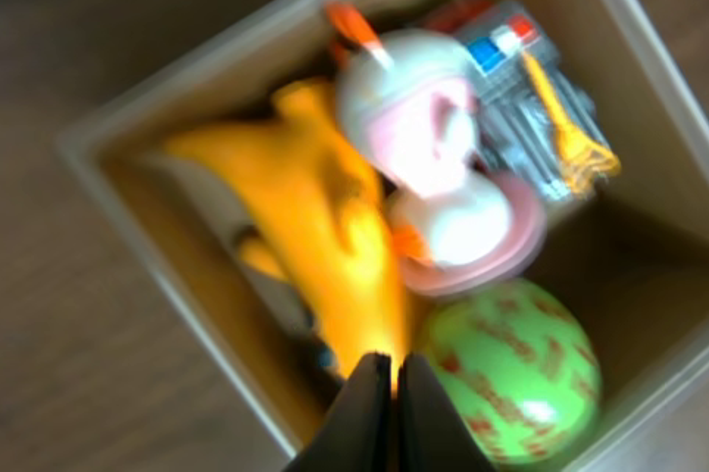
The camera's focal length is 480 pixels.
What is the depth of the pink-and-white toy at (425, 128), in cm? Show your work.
Real span ≈ 10.2 cm
Endpoints: (386, 34), (488, 281)
Apparent span = √((488 - 386)² + (281 - 34)²) = 267 px
Depth = focal length × real span / apparent span = 480 × 10.2 / 267 = 18.3 cm
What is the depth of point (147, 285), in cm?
24.6
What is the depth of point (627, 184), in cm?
23.2
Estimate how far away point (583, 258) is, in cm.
27.2
